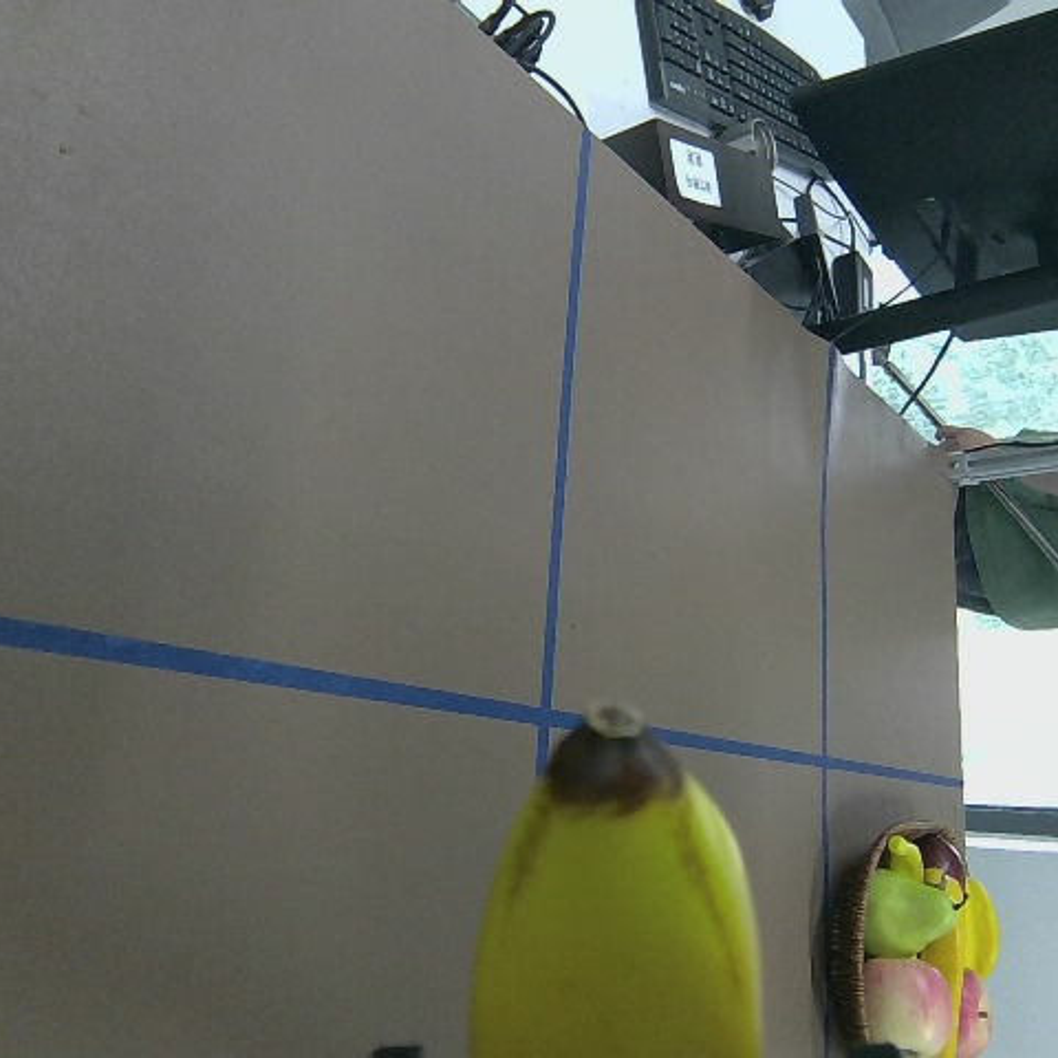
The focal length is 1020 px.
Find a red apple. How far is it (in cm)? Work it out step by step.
Location: (904, 990)
Edges: (865, 1008), (951, 1008)
Span in pixels = 951 - 865 = 86 px
True span ≈ 6.9 cm
Distance from the camera = focal length · true span / span in pixels = 1020 · 6.9 / 86 = 81.8 cm
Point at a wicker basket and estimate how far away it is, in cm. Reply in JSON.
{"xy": [851, 902], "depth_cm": 85.3}
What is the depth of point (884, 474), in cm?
109.8
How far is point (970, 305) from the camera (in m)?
1.06
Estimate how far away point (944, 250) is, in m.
1.07
